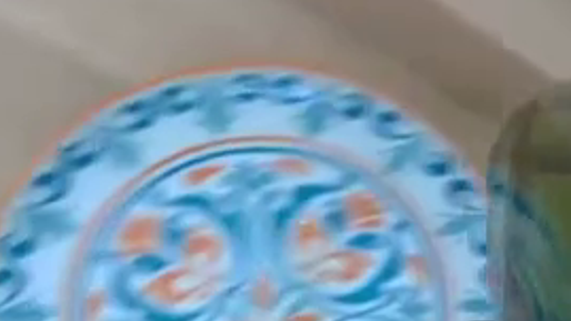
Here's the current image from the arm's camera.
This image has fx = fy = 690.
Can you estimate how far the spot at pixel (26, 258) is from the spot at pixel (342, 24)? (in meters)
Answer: Roughly 0.143 meters in a straight line.
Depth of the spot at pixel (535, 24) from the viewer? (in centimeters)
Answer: Close to 26.9 centimeters.
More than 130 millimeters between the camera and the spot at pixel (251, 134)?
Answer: Yes.
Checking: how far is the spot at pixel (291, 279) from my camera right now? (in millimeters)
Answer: It's 275 millimeters away.
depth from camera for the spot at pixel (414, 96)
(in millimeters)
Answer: Its depth is about 272 millimeters.
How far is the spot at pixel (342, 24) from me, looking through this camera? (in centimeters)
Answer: It's 26.9 centimeters away.
